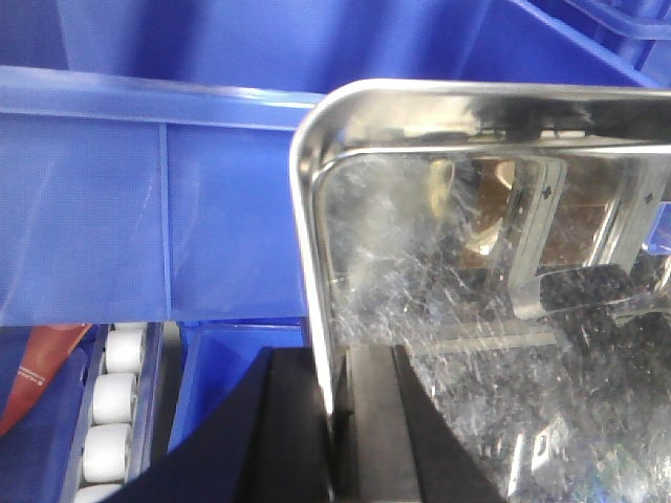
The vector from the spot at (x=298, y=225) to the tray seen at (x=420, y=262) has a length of 6.0 cm.
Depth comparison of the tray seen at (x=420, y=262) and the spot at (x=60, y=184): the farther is the spot at (x=60, y=184).
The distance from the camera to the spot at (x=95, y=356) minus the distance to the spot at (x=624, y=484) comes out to 20.2 cm.
